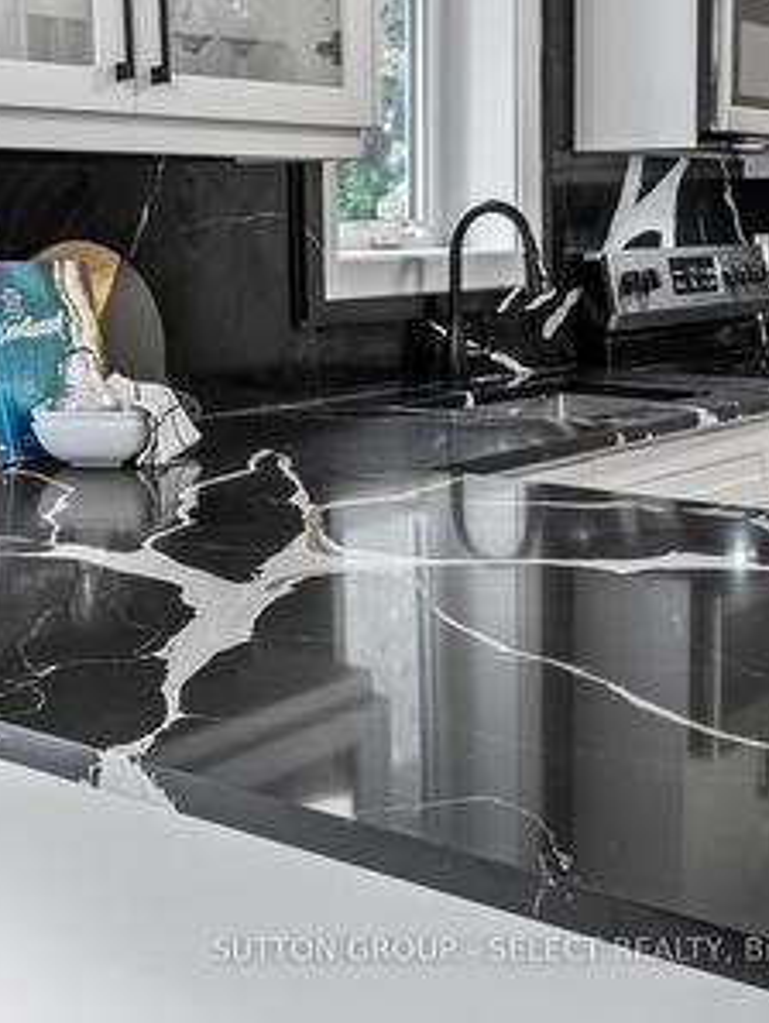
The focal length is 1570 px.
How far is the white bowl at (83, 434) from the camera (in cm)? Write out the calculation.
Endpoints: (32, 432), (150, 431)
Actual size: about 15.5 cm
Size in the image = sqrt((150 - 32)^2 + (432 - 431)^2) = 118 px
Depth = focal length * actual size / size in the image = 1570 * 15.5 / 118 = 206.2 cm
